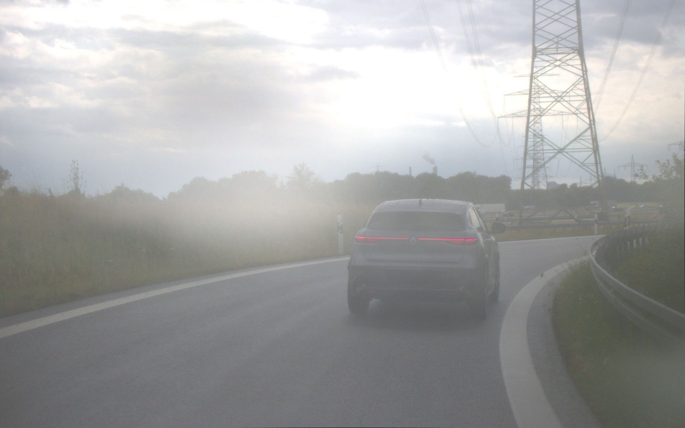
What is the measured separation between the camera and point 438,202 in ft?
47.4

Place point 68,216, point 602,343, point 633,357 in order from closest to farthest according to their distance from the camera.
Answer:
1. point 633,357
2. point 602,343
3. point 68,216

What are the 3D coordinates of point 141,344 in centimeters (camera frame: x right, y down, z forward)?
(-195, 131, 1196)

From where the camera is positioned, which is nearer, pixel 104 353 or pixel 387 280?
pixel 104 353

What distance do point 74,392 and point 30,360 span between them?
1803 millimetres

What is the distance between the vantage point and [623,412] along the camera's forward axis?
852 centimetres

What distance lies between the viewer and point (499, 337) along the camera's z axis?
555 inches

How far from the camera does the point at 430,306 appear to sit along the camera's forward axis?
14.4 m

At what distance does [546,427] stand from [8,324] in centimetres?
741

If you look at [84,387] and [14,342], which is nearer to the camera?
[84,387]

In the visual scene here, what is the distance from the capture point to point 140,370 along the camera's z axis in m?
10.4

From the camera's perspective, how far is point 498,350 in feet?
46.7

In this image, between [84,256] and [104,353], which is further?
[84,256]

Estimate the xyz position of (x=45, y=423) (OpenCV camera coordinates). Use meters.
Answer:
(-1.95, 1.41, 8.07)

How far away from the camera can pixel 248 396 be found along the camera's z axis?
951 centimetres

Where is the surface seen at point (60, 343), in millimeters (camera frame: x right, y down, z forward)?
(-2808, 1334, 12270)

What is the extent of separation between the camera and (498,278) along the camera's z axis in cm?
1440

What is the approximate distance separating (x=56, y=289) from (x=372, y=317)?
718 cm

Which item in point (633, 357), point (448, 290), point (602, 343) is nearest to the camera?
point (633, 357)

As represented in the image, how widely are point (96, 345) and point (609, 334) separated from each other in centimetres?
508

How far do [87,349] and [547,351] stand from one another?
457cm

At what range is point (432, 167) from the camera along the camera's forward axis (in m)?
14.4

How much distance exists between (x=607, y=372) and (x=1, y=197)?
24.8 m
